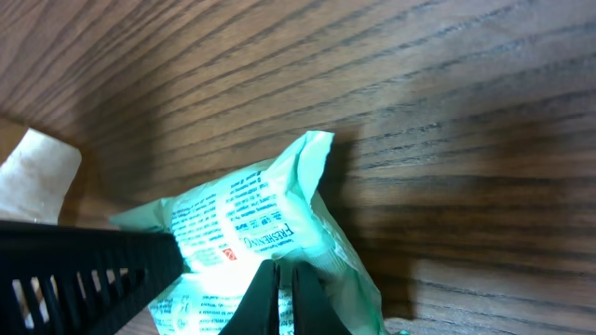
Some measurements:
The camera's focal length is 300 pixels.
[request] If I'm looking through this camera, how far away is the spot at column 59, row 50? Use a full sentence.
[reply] The image puts the spot at column 59, row 50 at a depth of 180 millimetres.
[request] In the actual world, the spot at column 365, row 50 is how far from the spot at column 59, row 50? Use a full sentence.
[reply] The direct distance between the spot at column 365, row 50 and the spot at column 59, row 50 works out to 187 millimetres.
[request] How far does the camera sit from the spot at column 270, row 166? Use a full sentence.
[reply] From where the picture was taken, the spot at column 270, row 166 is about 90 millimetres away.
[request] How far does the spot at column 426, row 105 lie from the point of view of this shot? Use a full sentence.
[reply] The distance from the camera to the spot at column 426, row 105 is 91 millimetres.
